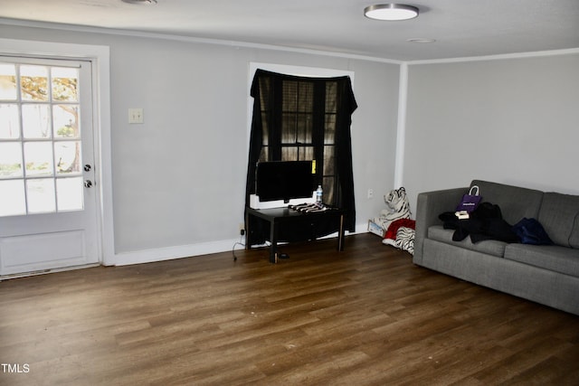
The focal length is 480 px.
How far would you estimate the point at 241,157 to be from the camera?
5215mm

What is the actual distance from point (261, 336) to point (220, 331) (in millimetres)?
303

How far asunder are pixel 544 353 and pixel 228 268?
9.02 ft

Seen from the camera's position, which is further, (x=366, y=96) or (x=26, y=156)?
(x=366, y=96)

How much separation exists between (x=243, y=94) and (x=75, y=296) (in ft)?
8.36

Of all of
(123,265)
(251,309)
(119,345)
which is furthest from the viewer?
(123,265)

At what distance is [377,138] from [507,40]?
2261mm

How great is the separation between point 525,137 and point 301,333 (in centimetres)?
330

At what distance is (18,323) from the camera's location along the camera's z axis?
343cm

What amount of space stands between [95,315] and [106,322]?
0.17m

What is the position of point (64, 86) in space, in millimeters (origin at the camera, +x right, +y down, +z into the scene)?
(-2016, -957, 4340)

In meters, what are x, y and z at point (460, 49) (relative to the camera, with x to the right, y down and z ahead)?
(1.73, -1.45, 4.87)

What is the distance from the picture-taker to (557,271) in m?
3.97

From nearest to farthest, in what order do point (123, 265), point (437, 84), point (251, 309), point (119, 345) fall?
point (119, 345) < point (251, 309) < point (123, 265) < point (437, 84)

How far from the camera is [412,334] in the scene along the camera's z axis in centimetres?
348

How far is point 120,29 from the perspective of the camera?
4.30 meters

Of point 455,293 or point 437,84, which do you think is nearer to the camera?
point 455,293

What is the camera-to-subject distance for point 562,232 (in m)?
4.38

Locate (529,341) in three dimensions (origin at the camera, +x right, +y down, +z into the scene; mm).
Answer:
(1696, 1047, 3416)

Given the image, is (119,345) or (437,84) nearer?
(119,345)

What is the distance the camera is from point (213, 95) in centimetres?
496

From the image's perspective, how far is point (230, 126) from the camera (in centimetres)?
510

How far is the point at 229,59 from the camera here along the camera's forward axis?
4.98 m
